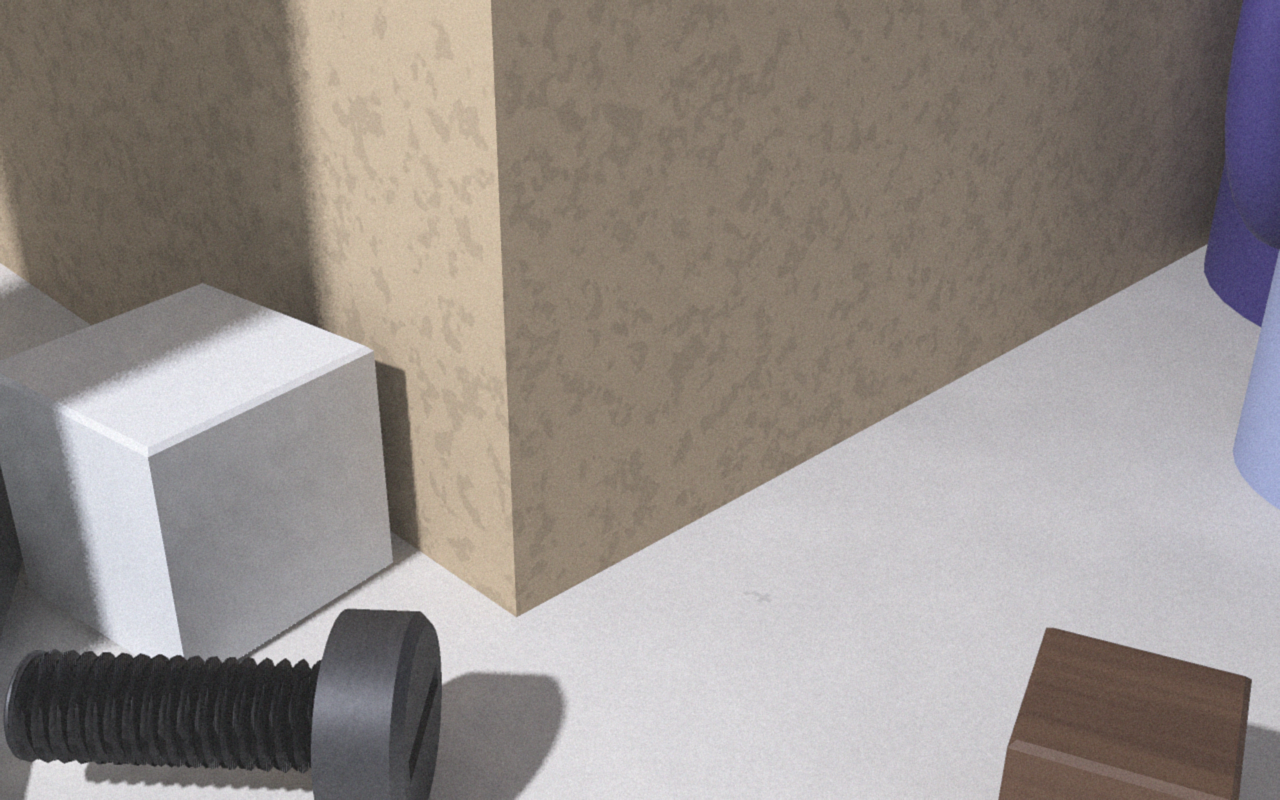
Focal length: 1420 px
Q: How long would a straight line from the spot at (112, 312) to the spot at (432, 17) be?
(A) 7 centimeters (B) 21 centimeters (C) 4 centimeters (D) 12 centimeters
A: (D) 12 centimeters
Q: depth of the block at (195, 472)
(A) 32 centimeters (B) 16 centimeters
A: (B) 16 centimeters
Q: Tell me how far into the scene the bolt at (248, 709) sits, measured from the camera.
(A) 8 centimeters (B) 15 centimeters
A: (B) 15 centimeters
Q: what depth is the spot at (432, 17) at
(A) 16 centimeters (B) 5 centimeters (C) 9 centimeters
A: (A) 16 centimeters
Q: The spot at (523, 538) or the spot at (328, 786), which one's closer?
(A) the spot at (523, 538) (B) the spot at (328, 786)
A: (B) the spot at (328, 786)
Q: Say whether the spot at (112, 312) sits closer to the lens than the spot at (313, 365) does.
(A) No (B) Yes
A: (A) No
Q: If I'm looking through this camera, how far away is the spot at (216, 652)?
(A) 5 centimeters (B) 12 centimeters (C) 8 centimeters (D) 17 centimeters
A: (D) 17 centimeters
